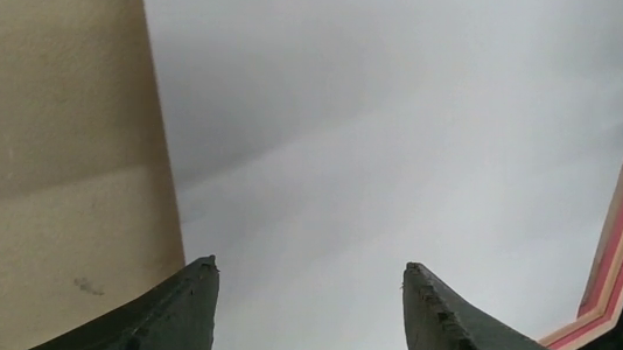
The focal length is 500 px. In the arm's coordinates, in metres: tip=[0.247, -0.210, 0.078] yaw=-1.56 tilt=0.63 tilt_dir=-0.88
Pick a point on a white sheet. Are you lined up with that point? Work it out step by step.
White sheet: pixel (404, 46)
Going straight down, the gripper lands at: (235, 184)
Error right in the picture ≈ 0.078 m
Error up in the picture ≈ 0.048 m
Picture right, in the arm's axes = (cos(yaw), sin(yaw)) = (cos(-1.56), sin(-1.56)) = (0.011, -1.000)
Picture up, in the arm's axes = (-sin(yaw), cos(yaw)) = (1.000, 0.011)
Move = error right × picture right + error up × picture up = 0.078 × (0.011, -1.000) + 0.048 × (1.000, 0.011) = (0.049, -0.077) m
Target = tip + move = (0.247, -0.210) + (0.049, -0.077) = (0.296, -0.287) m
Length of the move = √(0.049² + (-0.077)²) = 0.091 m
Lined up (within 0.02 m)? 0.091 ≥ 0.02, so no
